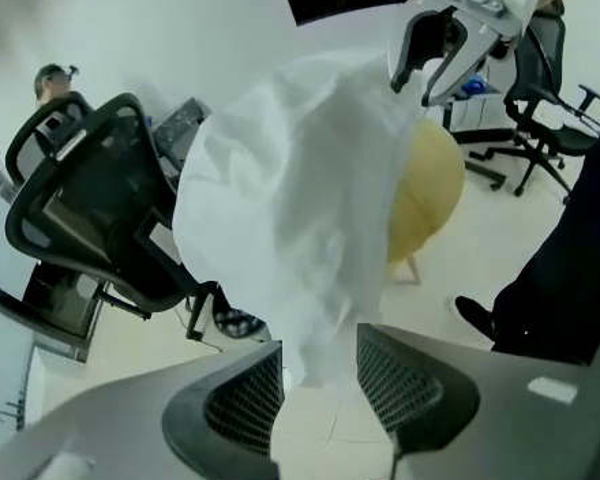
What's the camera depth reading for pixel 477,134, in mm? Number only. 1095
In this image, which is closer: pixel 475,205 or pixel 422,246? pixel 422,246
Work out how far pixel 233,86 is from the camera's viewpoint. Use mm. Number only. 1136
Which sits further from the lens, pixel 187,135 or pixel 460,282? pixel 187,135
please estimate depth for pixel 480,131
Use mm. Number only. 1073
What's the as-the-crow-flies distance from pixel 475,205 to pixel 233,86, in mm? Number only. 1678
